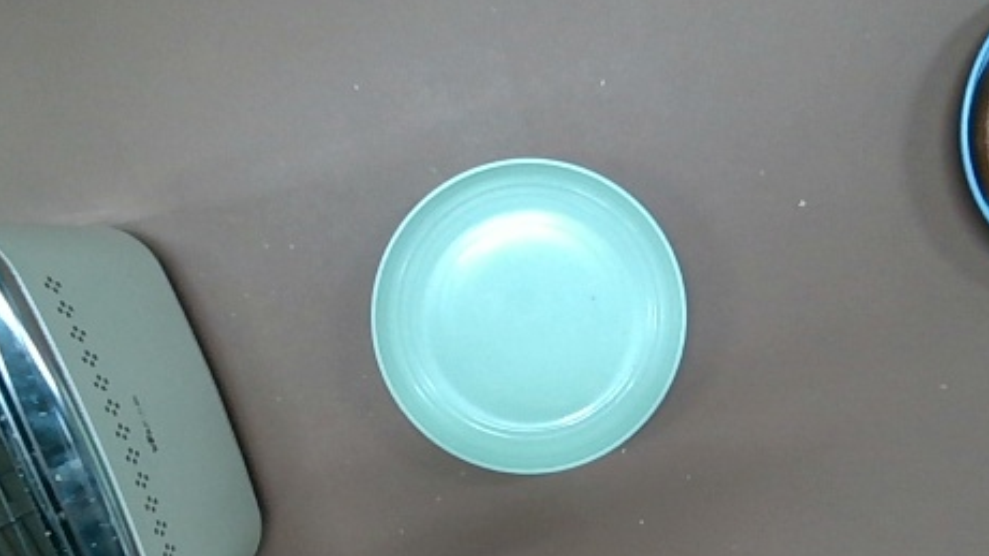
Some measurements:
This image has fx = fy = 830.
estimated width of the mint-green plate (millimetres) = 198
the mint-green plate vs the toaster farther = mint-green plate
range the mint-green plate located at x=528, y=288 to the toaster located at x=28, y=359 (millimetres) = 289
